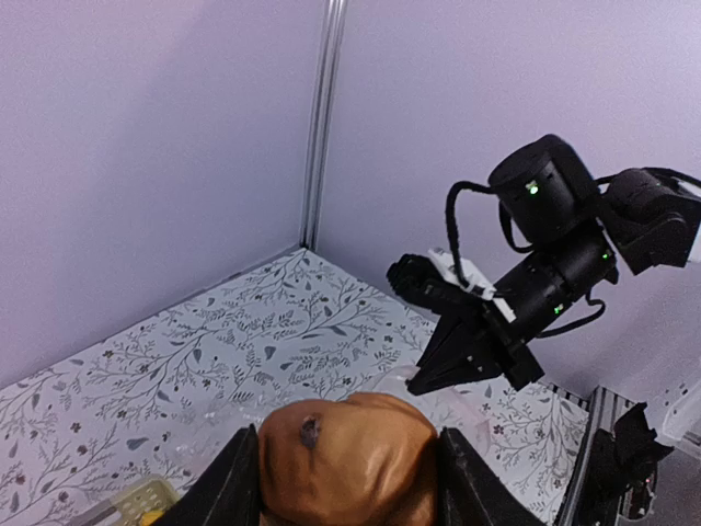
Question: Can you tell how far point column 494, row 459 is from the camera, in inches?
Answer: Somewhere near 18 in.

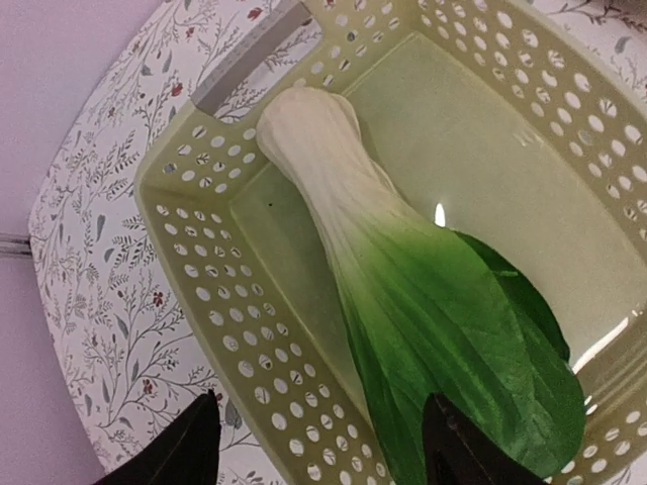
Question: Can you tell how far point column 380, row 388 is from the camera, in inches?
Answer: Somewhere near 5 in.

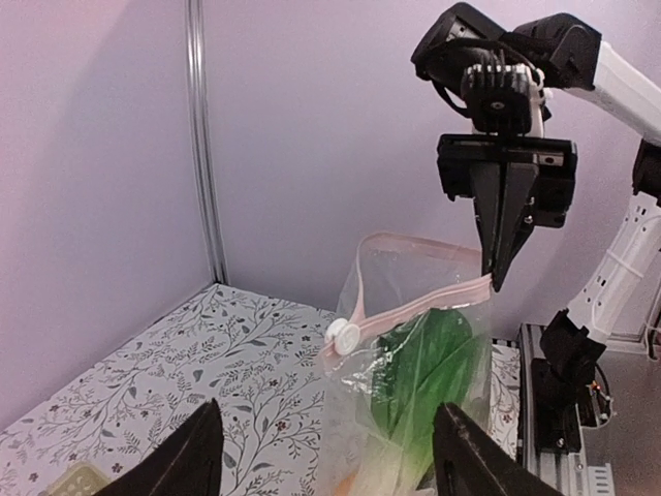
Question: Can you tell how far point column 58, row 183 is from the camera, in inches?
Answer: Somewhere near 18 in.

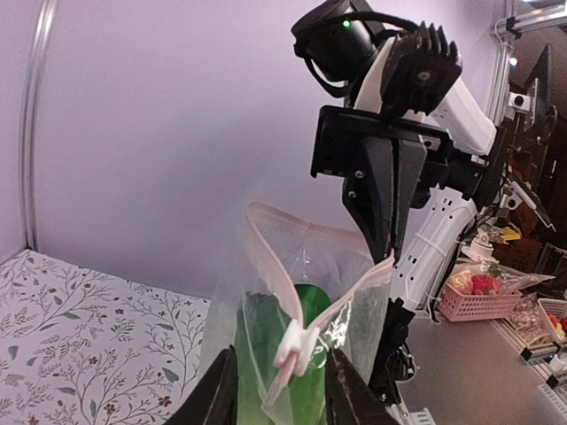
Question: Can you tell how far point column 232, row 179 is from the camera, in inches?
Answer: Somewhere near 23 in.

